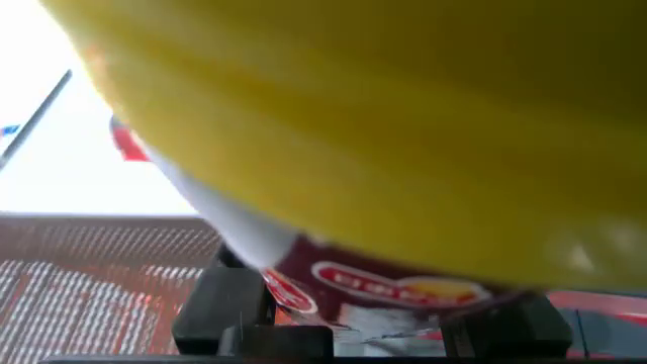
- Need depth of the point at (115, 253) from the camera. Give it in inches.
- 15.7 in.
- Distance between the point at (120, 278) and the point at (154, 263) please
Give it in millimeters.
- I get 50 mm.
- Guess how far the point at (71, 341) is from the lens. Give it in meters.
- 0.383 m or so.
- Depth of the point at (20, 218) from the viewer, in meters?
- Approximately 0.370 m.
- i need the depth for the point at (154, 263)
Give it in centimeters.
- Depth: 40.4 cm.
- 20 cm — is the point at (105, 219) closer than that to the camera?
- no
